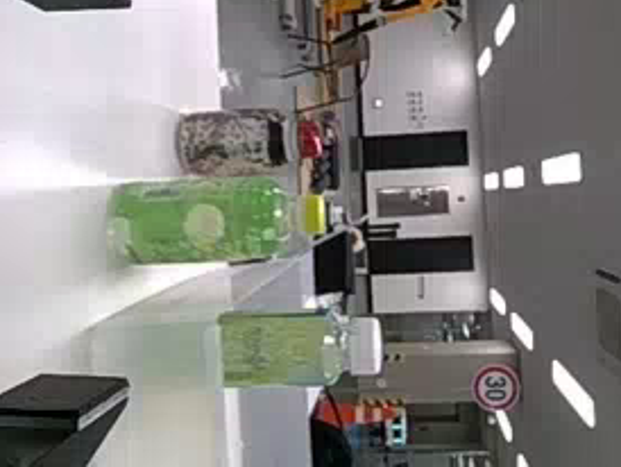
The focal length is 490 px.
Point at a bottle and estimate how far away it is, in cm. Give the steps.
Location: (193, 221)
Edge pixels: (109, 224), (324, 216)
Size in pixels = √((324 − 109)² + (224 − 216)²) = 215 px
Real size ≈ 15.3 cm
Distance from the camera = focal length × real size ÷ size in pixels = 490 × 15.3 ÷ 215 = 34.9 cm
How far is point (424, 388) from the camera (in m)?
6.808
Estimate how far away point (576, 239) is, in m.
4.774
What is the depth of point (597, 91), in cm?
422.2
